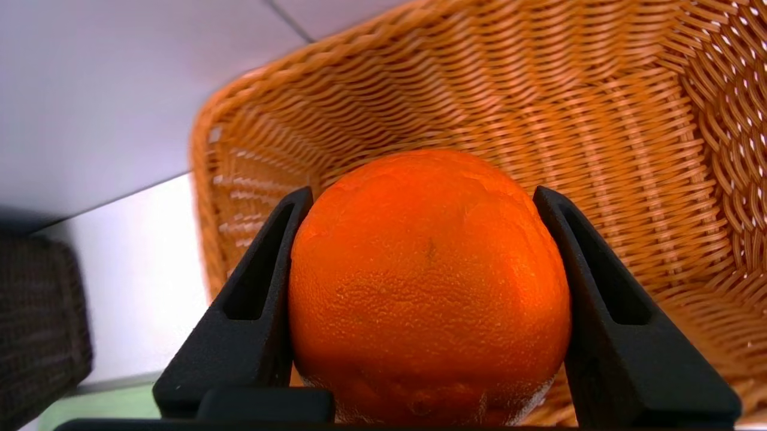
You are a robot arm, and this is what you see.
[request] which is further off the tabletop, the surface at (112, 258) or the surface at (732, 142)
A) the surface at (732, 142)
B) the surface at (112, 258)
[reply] A) the surface at (732, 142)
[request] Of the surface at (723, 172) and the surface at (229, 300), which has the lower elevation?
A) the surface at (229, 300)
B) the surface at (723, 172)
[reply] B) the surface at (723, 172)
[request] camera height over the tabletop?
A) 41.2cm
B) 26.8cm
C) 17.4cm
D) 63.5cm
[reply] B) 26.8cm
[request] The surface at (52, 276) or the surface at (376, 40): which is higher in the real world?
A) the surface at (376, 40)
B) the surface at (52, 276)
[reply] A) the surface at (376, 40)
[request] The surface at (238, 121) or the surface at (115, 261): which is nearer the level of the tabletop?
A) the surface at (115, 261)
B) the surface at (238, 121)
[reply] A) the surface at (115, 261)
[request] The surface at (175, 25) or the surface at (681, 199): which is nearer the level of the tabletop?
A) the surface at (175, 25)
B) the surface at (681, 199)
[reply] B) the surface at (681, 199)
